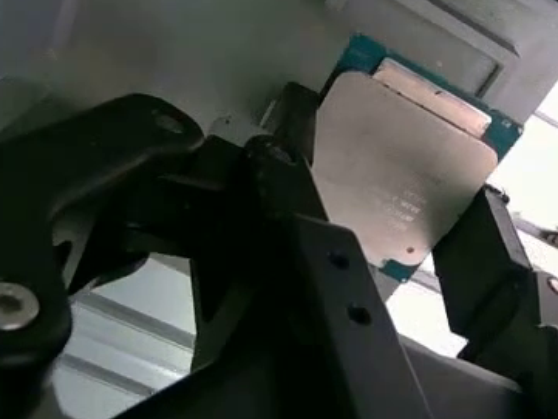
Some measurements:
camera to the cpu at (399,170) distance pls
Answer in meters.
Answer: 0.144
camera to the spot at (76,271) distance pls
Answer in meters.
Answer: 0.100
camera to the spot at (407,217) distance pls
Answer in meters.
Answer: 0.150
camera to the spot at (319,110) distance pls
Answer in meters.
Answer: 0.138
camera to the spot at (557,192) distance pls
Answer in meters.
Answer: 0.208
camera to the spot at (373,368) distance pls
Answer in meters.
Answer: 0.072
